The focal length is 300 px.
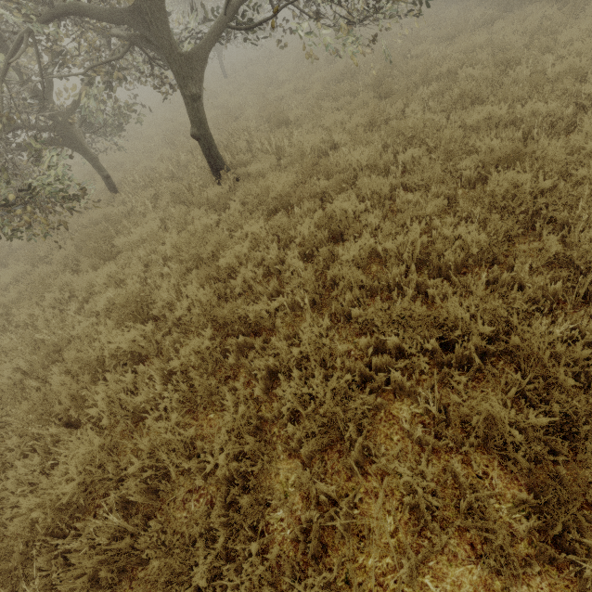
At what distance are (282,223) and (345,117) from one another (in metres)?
4.50

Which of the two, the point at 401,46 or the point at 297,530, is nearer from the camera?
the point at 297,530

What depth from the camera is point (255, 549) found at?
213 cm

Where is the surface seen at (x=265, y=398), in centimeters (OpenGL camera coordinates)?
(-33, -111, -323)

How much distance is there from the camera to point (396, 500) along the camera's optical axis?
2434 millimetres

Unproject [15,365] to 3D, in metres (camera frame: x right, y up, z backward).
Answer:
(-4.32, -1.06, -4.58)

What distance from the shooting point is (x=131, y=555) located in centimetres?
252

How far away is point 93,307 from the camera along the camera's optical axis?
5.37 metres

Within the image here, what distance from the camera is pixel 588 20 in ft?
23.4

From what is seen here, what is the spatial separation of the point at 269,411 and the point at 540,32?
11.0 metres

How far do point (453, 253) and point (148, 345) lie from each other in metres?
4.21

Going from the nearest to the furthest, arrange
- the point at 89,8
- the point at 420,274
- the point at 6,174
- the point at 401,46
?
the point at 420,274 < the point at 89,8 < the point at 6,174 < the point at 401,46

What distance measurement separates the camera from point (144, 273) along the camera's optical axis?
5931 millimetres

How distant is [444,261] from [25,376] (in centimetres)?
649

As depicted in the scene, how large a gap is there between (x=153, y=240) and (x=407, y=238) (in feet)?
16.2

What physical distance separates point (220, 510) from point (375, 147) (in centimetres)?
650

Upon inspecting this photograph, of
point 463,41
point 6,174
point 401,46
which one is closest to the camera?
point 6,174

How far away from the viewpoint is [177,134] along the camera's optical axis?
1302 centimetres

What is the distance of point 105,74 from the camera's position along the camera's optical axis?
795 cm

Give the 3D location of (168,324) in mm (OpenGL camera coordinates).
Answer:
(-1956, -432, -4560)

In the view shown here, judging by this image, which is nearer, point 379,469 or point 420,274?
point 379,469

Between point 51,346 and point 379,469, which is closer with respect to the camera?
point 379,469

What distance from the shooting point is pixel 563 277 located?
3.20 metres
